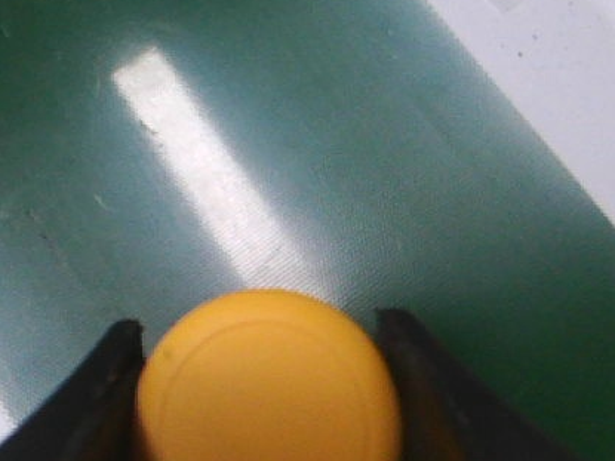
### How much distance separates the camera from the round yellow cap at [267, 418], in cm? Format: JSON
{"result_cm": 10.1}

### How much distance separates the camera from the surface at [12, 205], in cm? Format: JSON
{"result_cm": 18.6}

### How much distance separates the camera from the surface at [46, 289], in cm? Format: JSON
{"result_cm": 18.2}

### How much distance separates the camera from the surface at [383, 356], in cm? Format: JSON
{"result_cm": 10.6}

### How much distance separates the camera from the surface at [203, 429], in cm? Format: JSON
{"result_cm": 10.1}

### How much distance separates the camera from the surface at [223, 220], in cm? Format: JSON
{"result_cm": 18.4}

### Find the real distance, not the image one, between the surface at [372, 61] and the round yellow cap at [267, 418]. I need it in cm. Format: JSON
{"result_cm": 11.5}

### Tell me the distance from the viewpoint to the surface at [372, 61]. I need it in cm. Format: JSON
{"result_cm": 19.0}

